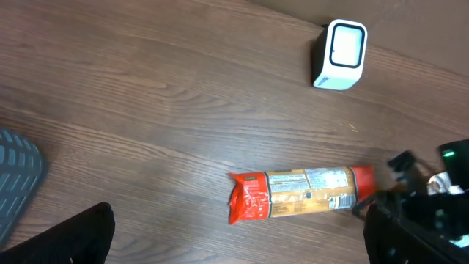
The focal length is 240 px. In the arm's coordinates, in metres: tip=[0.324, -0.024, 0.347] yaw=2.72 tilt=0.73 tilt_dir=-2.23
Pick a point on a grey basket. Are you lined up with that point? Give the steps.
Grey basket: pixel (18, 172)
Going straight down, the gripper lands at: (193, 196)
Error right in the picture ≈ -0.240 m
Error up in the picture ≈ 0.030 m
Picture right, in the arm's axes = (cos(yaw), sin(yaw)) = (cos(2.72), sin(2.72)) = (-0.912, 0.409)
Picture up, in the arm's axes = (-sin(yaw), cos(yaw)) = (-0.409, -0.912)
Move = error right × picture right + error up × picture up = -0.240 × (-0.912, 0.409) + 0.030 × (-0.409, -0.912) = (0.207, -0.126) m
Target = tip + move = (0.324, -0.024) + (0.207, -0.126) = (0.531, -0.150) m
Distance to move = √(0.207² + (-0.126)²) = 0.242 m
Lined up (within 0.02 m)? 0.242 ≥ 0.02, so no
